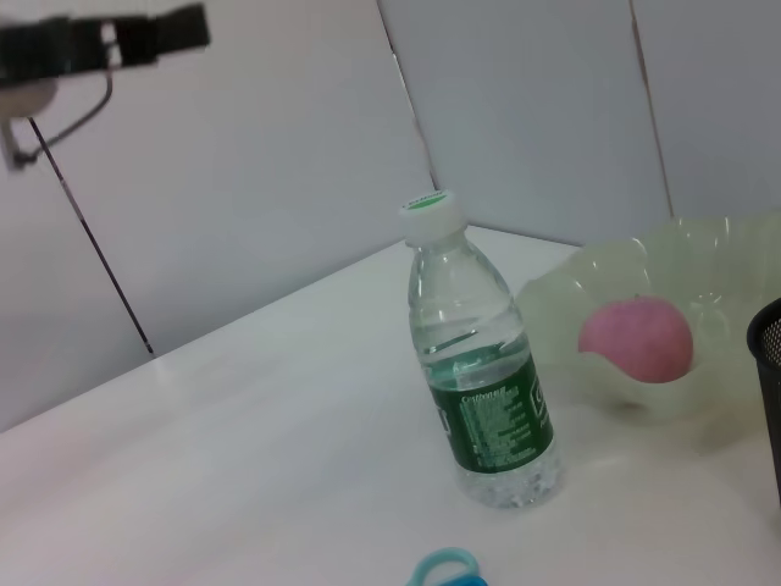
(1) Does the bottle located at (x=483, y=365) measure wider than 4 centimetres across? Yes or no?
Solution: Yes.
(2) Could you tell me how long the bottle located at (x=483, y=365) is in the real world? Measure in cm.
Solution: Approximately 18.0 centimetres.
